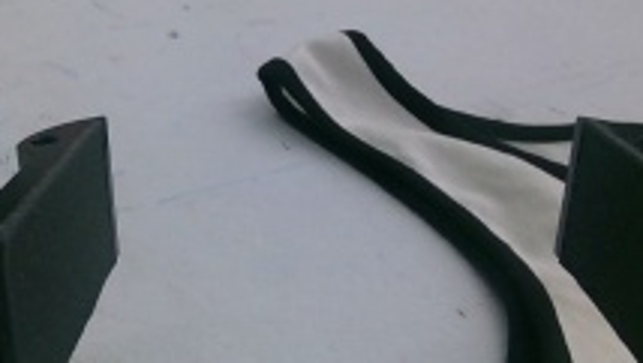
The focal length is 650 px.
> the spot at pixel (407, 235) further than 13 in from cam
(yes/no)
no
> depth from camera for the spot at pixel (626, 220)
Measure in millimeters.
Estimated at 94 mm.
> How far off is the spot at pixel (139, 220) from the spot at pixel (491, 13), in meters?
~0.267 m
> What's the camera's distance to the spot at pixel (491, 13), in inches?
Depth: 15.1 in.
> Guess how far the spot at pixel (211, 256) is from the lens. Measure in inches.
Estimated at 7.3 in.
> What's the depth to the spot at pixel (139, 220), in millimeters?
Depth: 194 mm.
